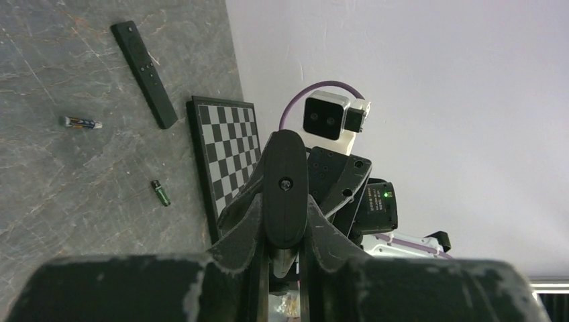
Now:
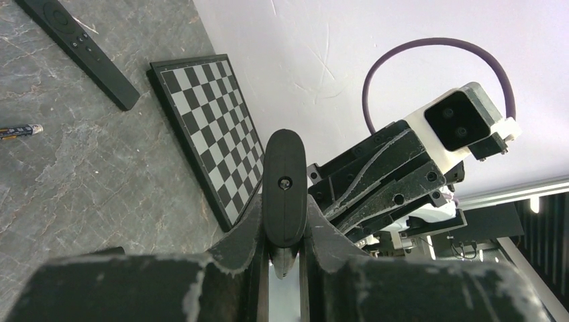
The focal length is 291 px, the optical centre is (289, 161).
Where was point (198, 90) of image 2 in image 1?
[223, 127]
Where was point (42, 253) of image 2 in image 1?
[69, 227]
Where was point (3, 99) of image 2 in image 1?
[82, 97]
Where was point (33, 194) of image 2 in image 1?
[78, 176]
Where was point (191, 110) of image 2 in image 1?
[214, 142]
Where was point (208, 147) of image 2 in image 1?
[220, 178]
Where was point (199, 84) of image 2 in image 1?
[226, 123]
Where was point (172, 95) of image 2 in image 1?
[202, 126]
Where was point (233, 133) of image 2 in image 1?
[244, 171]
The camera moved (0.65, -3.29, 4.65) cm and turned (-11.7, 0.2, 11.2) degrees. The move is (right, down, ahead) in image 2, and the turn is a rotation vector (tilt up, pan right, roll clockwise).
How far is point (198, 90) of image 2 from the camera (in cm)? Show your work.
Same point in image 1: (223, 127)
Lens distortion: small
Without the rotation = (223, 127) rotated by (11.7, -0.2, -11.2) degrees = (208, 79)
Shift in y = 79 - 90 = -11 px
Pixels from centre = 79 - 161 = -82 px
Depth = (focal length * move down - pixels from centre * move ahead) / shift = (291 * (-3.29) - (-82) * 4.65) / (-11) = (-957.39 - (-381.3)) / (-11) = -576.09 / (-11) = 52.4 cm
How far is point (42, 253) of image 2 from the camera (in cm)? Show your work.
Same point in image 1: (69, 227)
Lens distortion: small
Without the rotation = (69, 227) rotated by (11.7, -0.2, -11.2) degrees = (87, 207)
Shift in y = 207 - 253 = -46 px
Pixels from centre = 207 - 161 = 46 px
Depth = (focal length * move down - pixels from centre * move ahead) / shift = (291 * (-3.29) - 46 * 4.65) / (-46) = (-957.39 - 213.9) / (-46) = -1171.29 / (-46) = 25.5 cm
